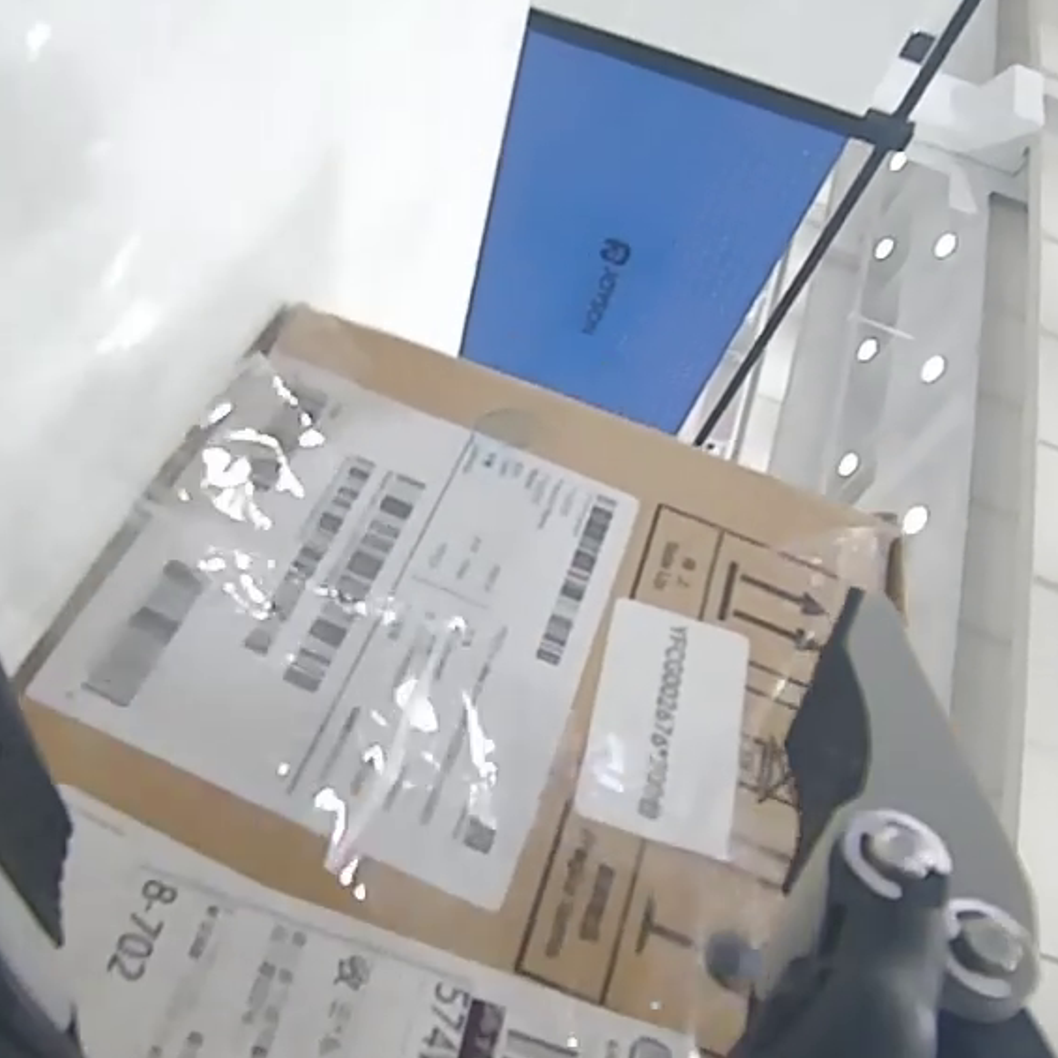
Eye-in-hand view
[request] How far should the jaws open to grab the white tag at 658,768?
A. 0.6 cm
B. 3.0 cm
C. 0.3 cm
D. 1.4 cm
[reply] B.
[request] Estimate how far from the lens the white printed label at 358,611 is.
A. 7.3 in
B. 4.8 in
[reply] A.
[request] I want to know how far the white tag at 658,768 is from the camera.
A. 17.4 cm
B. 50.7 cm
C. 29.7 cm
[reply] A.
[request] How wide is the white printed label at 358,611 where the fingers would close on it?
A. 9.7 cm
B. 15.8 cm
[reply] A.
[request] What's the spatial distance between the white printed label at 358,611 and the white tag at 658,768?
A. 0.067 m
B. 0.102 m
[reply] A.
